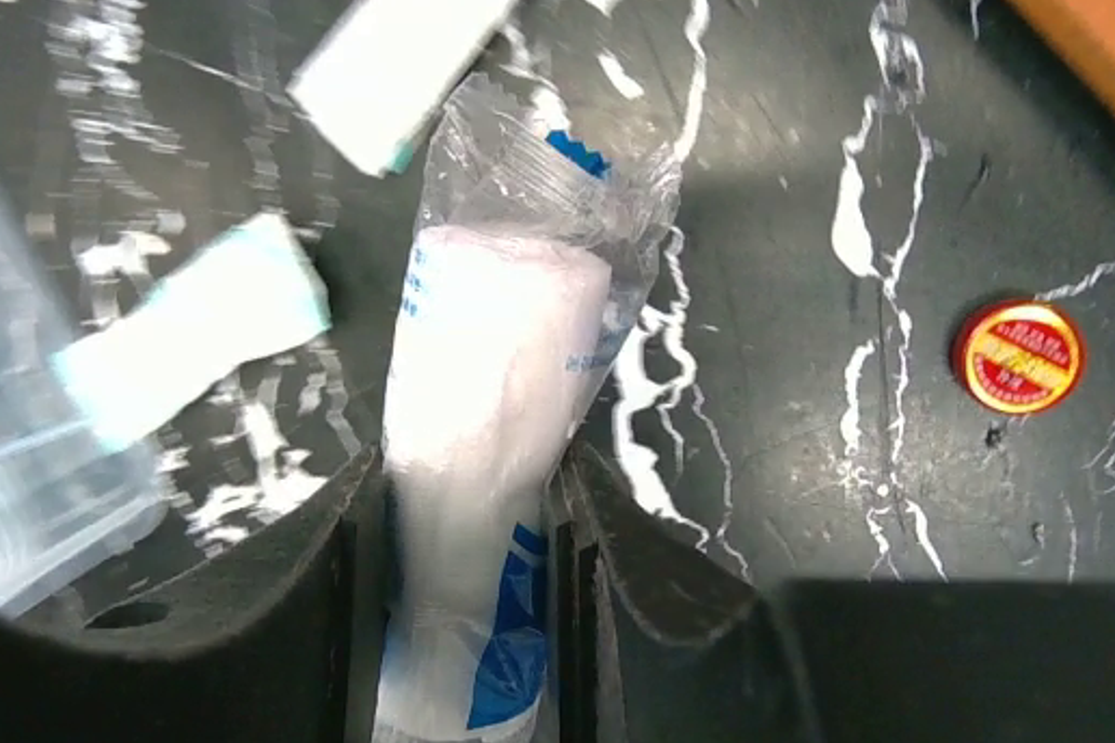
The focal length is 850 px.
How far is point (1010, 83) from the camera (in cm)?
18.5
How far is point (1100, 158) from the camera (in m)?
0.18
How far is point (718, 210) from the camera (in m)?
0.20
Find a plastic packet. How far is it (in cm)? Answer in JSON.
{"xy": [539, 238], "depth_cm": 13.1}
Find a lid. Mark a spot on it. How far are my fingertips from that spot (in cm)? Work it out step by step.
Where the fingertips would meet: at (471, 456), depth ≈ 14.9 cm
Lid: at (1018, 350), depth ≈ 18.8 cm
Forward = object depth - fingertip depth = 18.8 - 14.9 = 3.9 cm
Right of the fingertips ≈ 12.0 cm
Down from the fingertips ≈ -1.9 cm
Distance = √(forward² + right² + down²) = √(3.9² + 12.0² + (-1.9)²) = 12.8 cm
